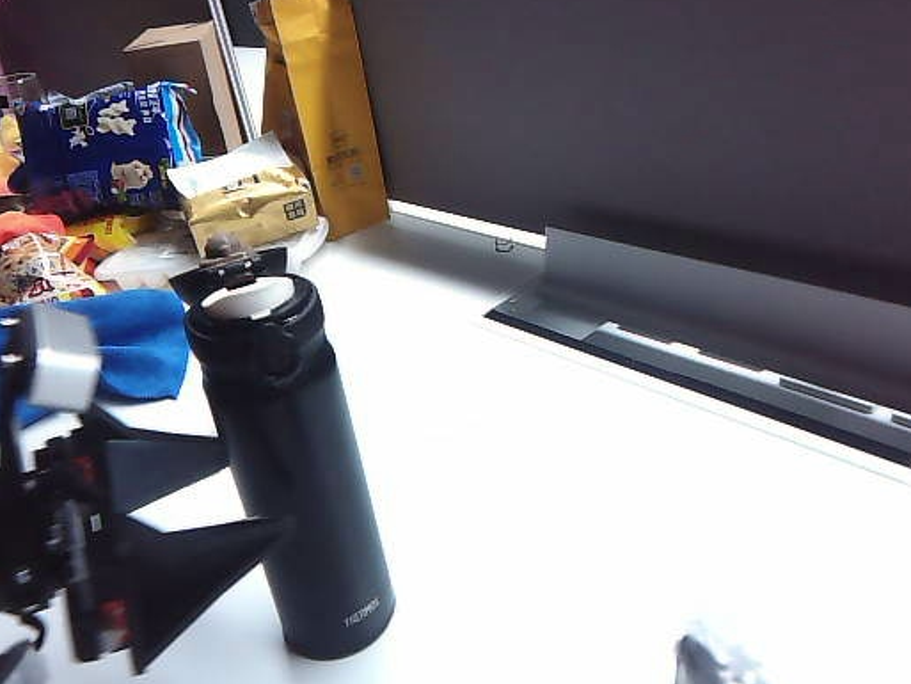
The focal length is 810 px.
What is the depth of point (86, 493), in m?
0.343
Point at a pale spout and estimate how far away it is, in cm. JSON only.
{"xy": [238, 301], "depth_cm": 35.6}
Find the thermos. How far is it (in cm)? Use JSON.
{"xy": [297, 489], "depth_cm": 38.4}
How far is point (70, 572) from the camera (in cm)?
31.5
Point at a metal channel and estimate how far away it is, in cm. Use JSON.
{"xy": [744, 338], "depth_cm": 64.5}
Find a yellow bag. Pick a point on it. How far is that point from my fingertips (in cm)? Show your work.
Where the fingertips would meet: at (359, 640), depth ≈ 9.6 cm
Yellow bag: at (322, 98), depth ≈ 90.1 cm
Forward = object depth − fingertip depth = 90.1 − 9.6 = 80.5 cm
Right of the fingertips ≈ -11.6 cm
Down from the fingertips ≈ -29.1 cm
Distance = √(forward² + right² + down²) = √(80.5² + (-11.6)² + (-29.1)²) = 86.4 cm
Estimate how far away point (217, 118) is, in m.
1.007
